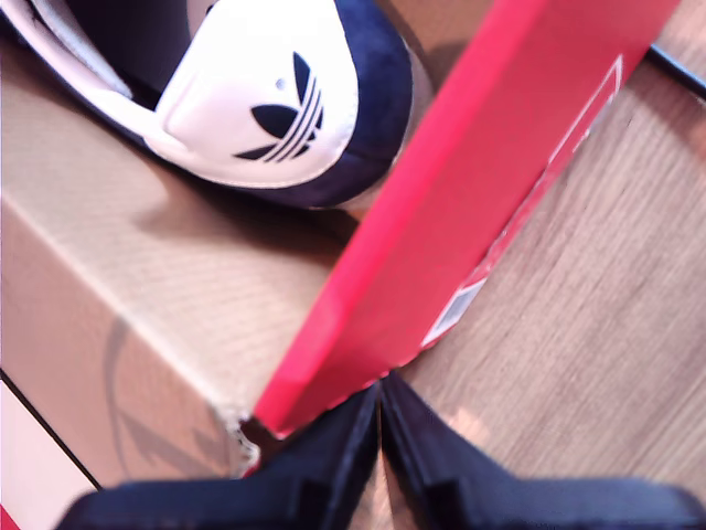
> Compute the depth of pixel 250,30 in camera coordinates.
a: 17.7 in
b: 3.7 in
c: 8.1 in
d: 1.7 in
b
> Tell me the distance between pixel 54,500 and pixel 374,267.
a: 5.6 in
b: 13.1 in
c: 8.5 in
b
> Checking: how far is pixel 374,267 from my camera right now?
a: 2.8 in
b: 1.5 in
a
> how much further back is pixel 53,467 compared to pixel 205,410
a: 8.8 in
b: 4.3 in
a
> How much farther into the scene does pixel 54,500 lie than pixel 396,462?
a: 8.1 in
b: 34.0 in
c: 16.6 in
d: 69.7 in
a
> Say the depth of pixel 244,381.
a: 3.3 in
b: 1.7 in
a
